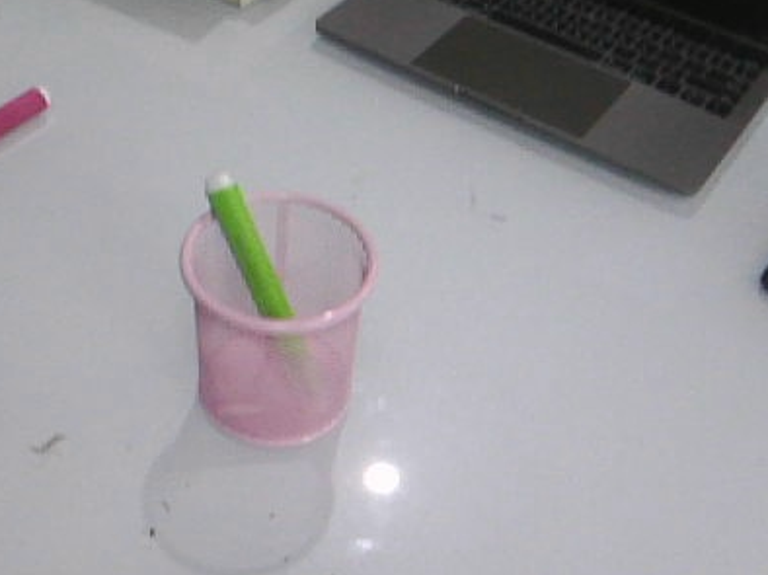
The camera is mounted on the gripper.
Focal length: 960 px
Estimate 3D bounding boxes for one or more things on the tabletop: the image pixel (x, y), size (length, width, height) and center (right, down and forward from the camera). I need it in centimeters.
pink cup: [266, 381]; [8.5, 8.4, 9.9]; [-5.2, 2.1, 47.0] cm

